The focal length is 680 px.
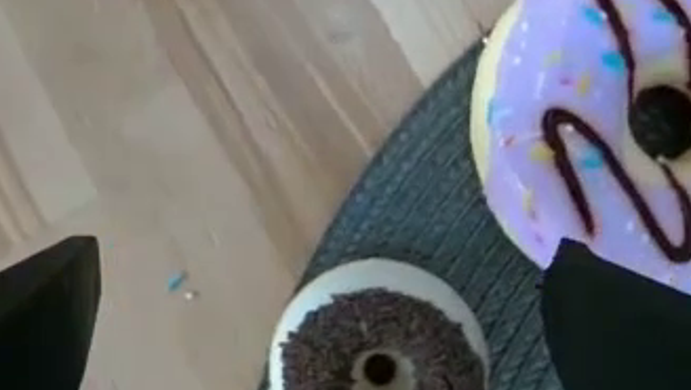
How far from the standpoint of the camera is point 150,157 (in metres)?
0.180

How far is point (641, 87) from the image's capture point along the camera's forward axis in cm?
14.4

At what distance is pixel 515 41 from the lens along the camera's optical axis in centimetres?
14.2

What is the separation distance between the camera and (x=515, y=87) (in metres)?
0.142

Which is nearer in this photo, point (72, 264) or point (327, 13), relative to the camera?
point (72, 264)

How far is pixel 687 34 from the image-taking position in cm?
14.2

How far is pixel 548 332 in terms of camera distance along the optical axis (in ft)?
0.359

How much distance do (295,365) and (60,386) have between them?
0.242 ft

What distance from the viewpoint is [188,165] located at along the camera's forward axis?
17.9 cm

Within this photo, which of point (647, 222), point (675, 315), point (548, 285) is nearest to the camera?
point (675, 315)

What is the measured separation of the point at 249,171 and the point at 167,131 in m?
0.025

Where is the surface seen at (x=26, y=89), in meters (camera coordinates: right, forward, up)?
(-0.089, 0.180, 0.029)

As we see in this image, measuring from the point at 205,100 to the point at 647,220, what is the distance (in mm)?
108

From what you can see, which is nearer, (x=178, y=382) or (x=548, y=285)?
(x=548, y=285)

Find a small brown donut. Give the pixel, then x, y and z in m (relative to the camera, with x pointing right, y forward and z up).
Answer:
[382,376], at (0.008, 0.155, -0.040)

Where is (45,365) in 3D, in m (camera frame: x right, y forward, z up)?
(-0.037, 0.082, -0.021)

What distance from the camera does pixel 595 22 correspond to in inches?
5.56

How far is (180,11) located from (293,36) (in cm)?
3.2
